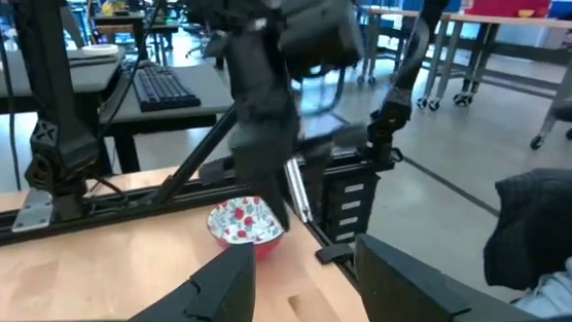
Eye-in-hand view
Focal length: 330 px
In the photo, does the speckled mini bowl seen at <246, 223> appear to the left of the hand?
yep
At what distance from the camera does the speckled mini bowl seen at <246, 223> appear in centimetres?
About 52.6 cm from the camera.
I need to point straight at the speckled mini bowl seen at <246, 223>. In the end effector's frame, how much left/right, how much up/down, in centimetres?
It's 5.1 cm left and 17.6 cm down.
